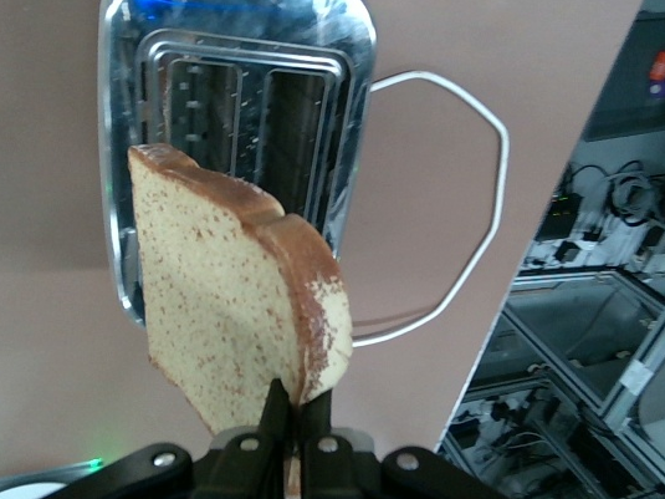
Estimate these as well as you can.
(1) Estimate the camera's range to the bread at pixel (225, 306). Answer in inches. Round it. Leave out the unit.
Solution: 6
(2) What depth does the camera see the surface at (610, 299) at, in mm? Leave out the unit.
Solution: 2358
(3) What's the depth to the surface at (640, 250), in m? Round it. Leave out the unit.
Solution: 2.06
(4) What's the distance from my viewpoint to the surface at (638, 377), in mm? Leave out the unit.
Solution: 1193
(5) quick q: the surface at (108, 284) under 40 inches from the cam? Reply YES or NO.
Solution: YES.
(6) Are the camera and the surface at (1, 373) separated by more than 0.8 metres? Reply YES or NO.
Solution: NO.
